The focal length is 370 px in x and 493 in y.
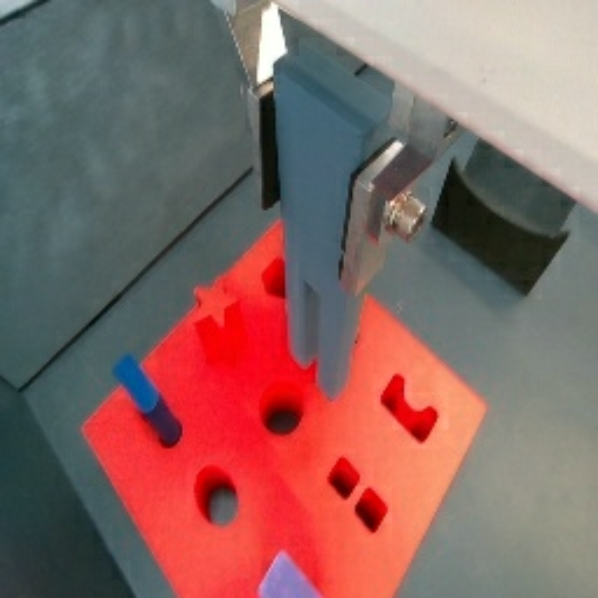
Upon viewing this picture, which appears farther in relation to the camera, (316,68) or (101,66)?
(101,66)

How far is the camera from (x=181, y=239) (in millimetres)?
433

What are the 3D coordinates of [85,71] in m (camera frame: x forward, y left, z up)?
(0.369, 0.210, 0.176)

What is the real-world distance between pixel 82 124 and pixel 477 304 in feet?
1.429

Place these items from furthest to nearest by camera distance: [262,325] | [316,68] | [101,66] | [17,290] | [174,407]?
[101,66] > [17,290] > [262,325] > [174,407] > [316,68]

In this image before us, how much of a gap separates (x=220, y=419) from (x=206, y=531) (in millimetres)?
62

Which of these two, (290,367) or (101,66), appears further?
(101,66)

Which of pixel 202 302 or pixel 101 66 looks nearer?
pixel 202 302

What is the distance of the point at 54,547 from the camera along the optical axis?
25.7 centimetres

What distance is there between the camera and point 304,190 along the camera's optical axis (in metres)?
0.149

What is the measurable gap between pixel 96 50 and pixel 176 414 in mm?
295

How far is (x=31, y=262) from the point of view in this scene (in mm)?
351

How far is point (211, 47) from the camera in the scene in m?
0.436

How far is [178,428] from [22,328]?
194 mm

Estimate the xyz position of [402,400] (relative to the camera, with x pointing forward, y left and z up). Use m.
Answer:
(0.299, -0.091, -0.061)

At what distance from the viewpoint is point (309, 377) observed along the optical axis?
0.303m

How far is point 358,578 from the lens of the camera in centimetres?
24.2

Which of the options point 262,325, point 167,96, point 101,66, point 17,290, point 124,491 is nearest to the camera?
point 124,491

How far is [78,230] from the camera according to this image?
37.2cm

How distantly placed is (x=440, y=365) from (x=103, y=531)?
0.300 metres

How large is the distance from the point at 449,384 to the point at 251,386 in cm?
16.3

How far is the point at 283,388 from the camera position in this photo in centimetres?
30.9

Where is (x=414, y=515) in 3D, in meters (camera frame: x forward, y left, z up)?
(0.258, -0.087, -0.114)
